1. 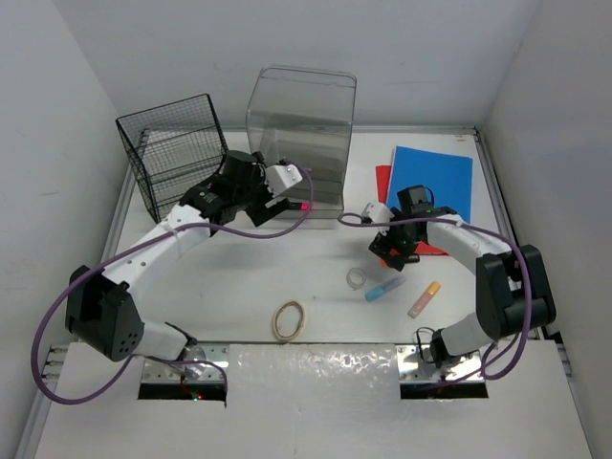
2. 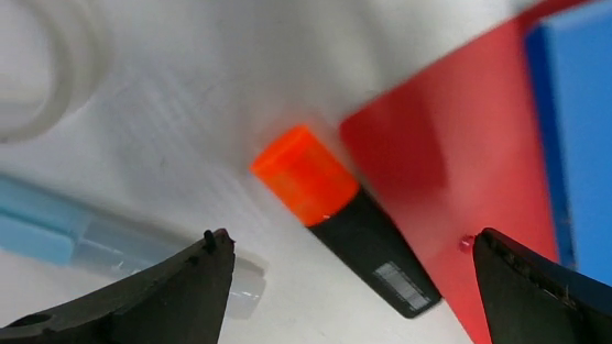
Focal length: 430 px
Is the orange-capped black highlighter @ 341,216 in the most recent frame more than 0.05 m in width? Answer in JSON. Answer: {"answer": false}
